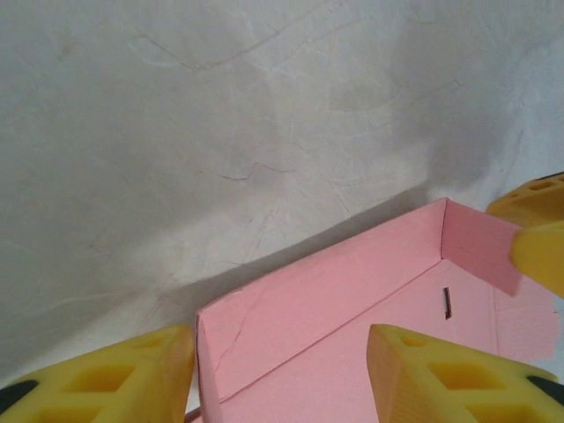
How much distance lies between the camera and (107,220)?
101 mm

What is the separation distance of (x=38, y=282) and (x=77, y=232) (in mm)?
16

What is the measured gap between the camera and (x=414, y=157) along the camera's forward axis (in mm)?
184

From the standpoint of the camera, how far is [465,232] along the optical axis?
178 mm

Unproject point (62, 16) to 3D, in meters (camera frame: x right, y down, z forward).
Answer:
(-0.058, -0.053, 0.092)

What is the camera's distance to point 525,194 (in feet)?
0.540

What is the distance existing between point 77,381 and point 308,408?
112 mm

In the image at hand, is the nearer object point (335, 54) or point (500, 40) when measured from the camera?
point (335, 54)

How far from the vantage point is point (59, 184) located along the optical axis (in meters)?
0.094

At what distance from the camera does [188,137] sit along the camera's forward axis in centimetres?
11.4

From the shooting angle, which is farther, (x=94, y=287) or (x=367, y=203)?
(x=367, y=203)

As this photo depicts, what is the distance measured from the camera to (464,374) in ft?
0.232

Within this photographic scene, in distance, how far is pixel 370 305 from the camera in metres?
0.169

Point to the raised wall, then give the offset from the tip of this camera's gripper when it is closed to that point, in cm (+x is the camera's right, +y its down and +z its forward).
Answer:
(326, 291), offset (2.1, -0.1, 5.8)

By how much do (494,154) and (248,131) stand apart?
194mm

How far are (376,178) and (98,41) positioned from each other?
125mm

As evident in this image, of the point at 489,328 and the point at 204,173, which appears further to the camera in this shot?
the point at 489,328

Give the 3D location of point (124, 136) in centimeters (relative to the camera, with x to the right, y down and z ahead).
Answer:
(-4.5, -2.3, 10.3)
